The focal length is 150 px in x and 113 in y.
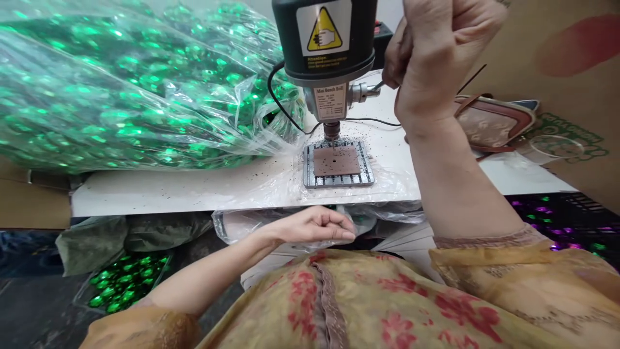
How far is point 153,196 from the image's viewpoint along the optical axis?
48.2 centimetres

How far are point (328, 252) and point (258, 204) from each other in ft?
0.718

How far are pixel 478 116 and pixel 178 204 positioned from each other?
825 millimetres

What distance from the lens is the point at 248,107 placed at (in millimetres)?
314

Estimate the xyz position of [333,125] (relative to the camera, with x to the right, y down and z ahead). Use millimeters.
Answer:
(43, -109, 254)

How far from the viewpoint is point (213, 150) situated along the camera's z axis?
31.0cm

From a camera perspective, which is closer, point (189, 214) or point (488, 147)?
point (488, 147)

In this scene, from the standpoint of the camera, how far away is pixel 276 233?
0.215 m

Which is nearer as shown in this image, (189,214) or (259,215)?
(259,215)

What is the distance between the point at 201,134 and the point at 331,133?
23.5 centimetres

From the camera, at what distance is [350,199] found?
0.357 m

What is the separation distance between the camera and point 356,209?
1.370 feet

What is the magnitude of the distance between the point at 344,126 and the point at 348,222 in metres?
0.416

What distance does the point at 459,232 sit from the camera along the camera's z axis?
18.3 cm

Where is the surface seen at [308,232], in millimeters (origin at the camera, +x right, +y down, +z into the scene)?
(1, 103, 203)

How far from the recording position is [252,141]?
34.5 cm

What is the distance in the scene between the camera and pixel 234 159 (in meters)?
0.388

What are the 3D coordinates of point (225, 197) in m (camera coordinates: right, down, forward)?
(-0.232, 0.084, 0.423)

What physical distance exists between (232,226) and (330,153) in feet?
1.380

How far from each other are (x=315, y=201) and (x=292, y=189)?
0.237 feet
